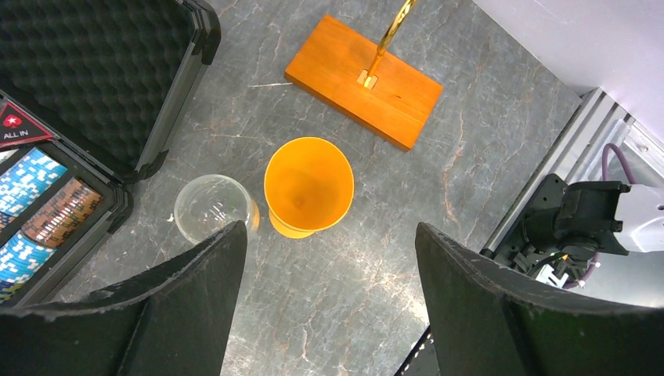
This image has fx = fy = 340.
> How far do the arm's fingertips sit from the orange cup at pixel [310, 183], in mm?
Approximately 186 millimetres.
